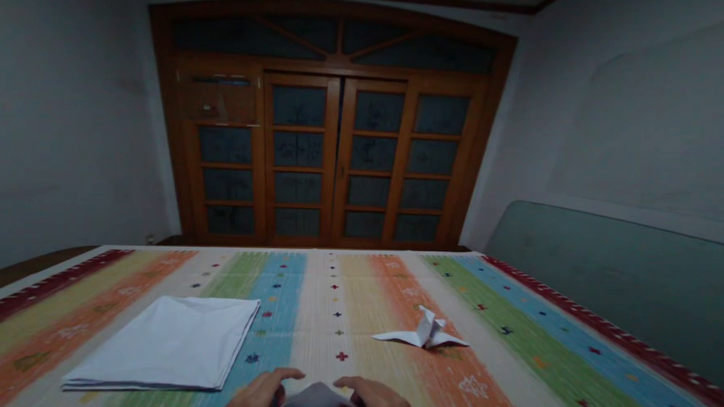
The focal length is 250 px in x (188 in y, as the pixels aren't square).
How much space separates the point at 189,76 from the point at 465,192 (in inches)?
99.02

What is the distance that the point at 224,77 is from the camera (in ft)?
5.867

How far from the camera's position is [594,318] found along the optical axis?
645mm

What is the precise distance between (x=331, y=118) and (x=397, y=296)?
1904 mm

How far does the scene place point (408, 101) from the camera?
2.030 m

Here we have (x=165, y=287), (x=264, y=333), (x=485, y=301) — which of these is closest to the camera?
(x=264, y=333)

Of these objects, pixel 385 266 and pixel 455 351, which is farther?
pixel 385 266

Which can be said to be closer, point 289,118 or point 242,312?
point 242,312

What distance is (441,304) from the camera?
62.0 cm

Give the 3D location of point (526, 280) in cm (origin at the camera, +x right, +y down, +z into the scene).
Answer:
(51.5, 32.1, 82.7)

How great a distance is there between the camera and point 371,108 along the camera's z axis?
2.043 m

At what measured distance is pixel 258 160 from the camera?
215.3 cm

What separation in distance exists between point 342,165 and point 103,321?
1903 millimetres

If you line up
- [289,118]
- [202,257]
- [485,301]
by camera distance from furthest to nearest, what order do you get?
[289,118] > [202,257] > [485,301]

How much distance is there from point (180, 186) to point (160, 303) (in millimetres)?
2120

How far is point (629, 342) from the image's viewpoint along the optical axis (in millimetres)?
573

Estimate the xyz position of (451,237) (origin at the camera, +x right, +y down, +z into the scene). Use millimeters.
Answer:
(900, 455, 2623)

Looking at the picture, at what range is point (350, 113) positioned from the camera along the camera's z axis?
2.040m

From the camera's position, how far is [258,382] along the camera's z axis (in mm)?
296

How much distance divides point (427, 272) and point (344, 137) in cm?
172.4

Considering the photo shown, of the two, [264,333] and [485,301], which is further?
[485,301]

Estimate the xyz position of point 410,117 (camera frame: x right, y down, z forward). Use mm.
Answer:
(376, -883, 2071)

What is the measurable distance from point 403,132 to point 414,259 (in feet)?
5.261
